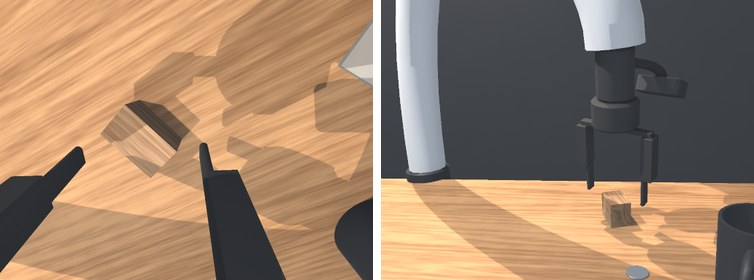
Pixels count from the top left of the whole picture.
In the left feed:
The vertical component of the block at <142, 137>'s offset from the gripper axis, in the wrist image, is 9 millimetres up.
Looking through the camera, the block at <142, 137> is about 154 millimetres away.
